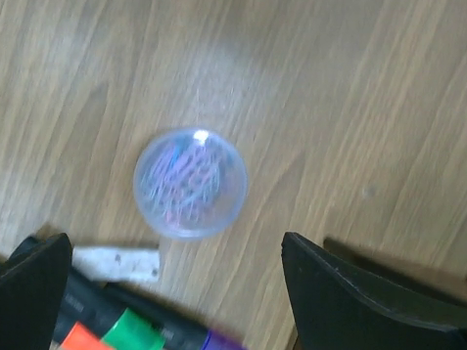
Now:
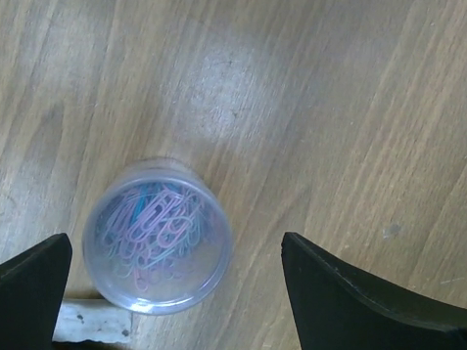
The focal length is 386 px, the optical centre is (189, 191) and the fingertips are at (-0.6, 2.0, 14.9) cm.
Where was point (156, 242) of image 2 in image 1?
[186, 186]
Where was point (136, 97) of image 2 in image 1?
[166, 78]
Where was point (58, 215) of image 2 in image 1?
[100, 173]
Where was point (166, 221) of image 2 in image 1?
[195, 170]
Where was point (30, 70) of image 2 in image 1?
[82, 55]
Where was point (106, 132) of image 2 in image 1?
[141, 105]
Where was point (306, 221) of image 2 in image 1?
[301, 181]
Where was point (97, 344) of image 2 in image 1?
[130, 283]
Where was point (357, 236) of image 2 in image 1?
[342, 195]
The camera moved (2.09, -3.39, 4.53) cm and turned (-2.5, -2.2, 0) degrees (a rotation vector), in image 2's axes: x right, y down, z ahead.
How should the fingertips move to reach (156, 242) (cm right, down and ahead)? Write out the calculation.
Same point in image 1: (186, 186)
Lens distortion: small
With the camera's turn undone = (186, 186) rotated by (2.5, 2.2, 0) degrees = (201, 169)
Disparity in y = 169 − 242 = -73 px
Pixels from centre = 169 − 191 = -22 px
Depth = (focal length × move down − pixels from centre × move ahead) ÷ disparity = (386 × (-3.39) − (-22) × 4.53) ÷ (-73) = (-1308.54 − (-99.66)) ÷ (-73) = -1208.88 ÷ (-73) = 16.6 cm
Right of the camera = (x − centre x) × depth ÷ focal length = (156 − 189) × 16.6 ÷ 386 = -1.4 cm
Down from the camera = (y − centre y) × depth ÷ focal length = (242 − 191) × 16.6 ÷ 386 = 2.2 cm
From the fingertips = (right, down, depth) − fingertips = (-1.4, 2.2, 16.6) − (-0.6, 2.0, 14.9) = (-0.8, 0.2, 1.7) cm
Between the fingers? maybe
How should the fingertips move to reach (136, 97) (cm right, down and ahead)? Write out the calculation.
Same point in image 1: (166, 78)
Lens distortion: small
With the camera's turn undone = (166, 78) rotated by (2.5, 2.2, 0) degrees = (181, 60)
Disparity in x = 181 − 136 = 45 px
Pixels from centre = 181 − 189 = -8 px
Depth = (focal length × move right − pixels from centre × move ahead) ÷ disparity = (386 × 2.09 − (-8) × 4.53) ÷ 45 = (806.74 − (-36.24)) ÷ 45 = 842.98 ÷ 45 = 18.7 cm
Right of the camera = (x − centre x) × depth ÷ focal length = (136 − 189) × 18.7 ÷ 386 = -2.6 cm
Down from the camera = (y − centre y) × depth ÷ focal length = (97 − 191) × 18.7 ÷ 386 = -4.6 cm
From the fingertips = (right, down, depth) − fingertips = (-2.6, -4.6, 18.7) − (-0.6, 2.0, 14.9) = (-2.0, -6.6, 3.8) cm
Between the fingers? no
